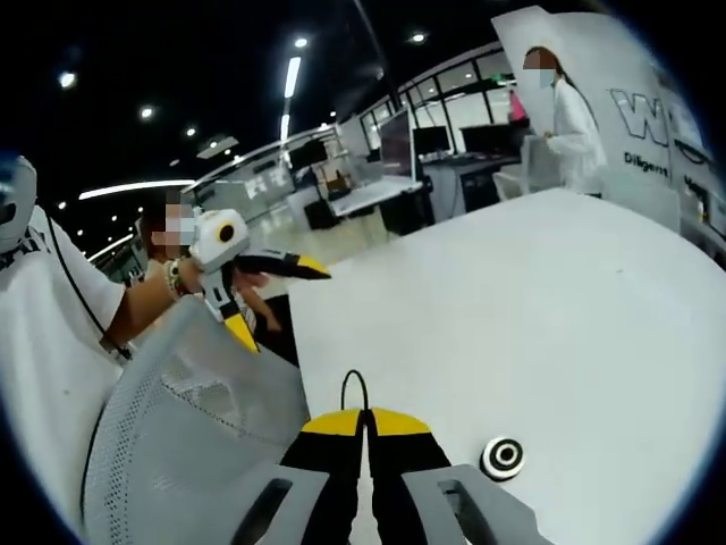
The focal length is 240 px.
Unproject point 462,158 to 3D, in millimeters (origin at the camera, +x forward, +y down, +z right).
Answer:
(2044, -1336, 982)

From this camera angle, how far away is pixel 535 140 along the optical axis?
1.00 m

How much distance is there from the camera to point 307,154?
312.3 cm

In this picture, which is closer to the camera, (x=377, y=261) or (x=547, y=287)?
(x=547, y=287)

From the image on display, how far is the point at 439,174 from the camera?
190.6 cm

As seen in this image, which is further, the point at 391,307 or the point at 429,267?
the point at 429,267

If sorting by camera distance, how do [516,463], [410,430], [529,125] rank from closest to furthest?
1. [410,430]
2. [516,463]
3. [529,125]

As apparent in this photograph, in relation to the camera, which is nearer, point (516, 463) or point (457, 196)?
point (516, 463)

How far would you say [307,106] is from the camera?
11.398 feet

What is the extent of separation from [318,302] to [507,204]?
67.5cm

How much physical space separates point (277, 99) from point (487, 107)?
3207 millimetres

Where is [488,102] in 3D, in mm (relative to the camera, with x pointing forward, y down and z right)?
(2217, -2560, 1677)

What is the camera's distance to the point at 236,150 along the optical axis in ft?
13.23

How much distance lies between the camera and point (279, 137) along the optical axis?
4.41m

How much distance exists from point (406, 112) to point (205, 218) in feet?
1.93

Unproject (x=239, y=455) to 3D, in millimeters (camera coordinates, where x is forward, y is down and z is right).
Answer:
(177, 170, -129)

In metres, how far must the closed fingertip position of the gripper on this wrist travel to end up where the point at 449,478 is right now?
0.08

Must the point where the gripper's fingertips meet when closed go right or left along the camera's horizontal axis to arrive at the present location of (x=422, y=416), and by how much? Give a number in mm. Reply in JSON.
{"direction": "right", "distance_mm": 54}

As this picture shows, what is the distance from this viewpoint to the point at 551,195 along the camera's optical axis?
670 millimetres

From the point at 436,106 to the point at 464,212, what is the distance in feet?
8.81

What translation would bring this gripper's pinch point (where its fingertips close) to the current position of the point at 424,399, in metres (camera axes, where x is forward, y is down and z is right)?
(0.110, 0.057, 0.060)

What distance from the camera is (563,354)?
0.21m

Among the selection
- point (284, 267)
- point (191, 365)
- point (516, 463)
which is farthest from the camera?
point (284, 267)

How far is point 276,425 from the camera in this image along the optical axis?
241 mm

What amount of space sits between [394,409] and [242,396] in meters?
0.17

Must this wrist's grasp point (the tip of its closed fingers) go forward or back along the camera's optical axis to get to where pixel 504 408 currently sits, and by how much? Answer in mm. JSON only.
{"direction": "forward", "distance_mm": 67}

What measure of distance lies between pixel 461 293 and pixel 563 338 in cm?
18.2
